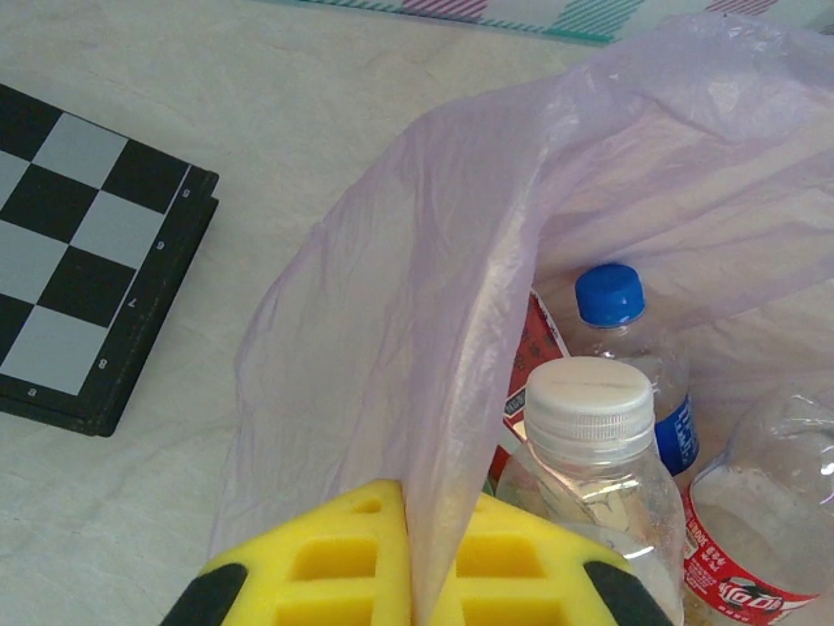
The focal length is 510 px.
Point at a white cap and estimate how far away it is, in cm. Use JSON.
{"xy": [589, 404], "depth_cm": 15.9}
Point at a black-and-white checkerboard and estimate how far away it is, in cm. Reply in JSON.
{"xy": [106, 215], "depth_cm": 31.3}
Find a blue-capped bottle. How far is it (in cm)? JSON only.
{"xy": [620, 331], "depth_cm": 25.3}
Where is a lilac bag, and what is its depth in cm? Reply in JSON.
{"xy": [736, 261], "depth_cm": 22.9}
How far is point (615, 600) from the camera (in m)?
0.056
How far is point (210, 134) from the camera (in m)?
0.390
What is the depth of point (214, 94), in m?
0.399
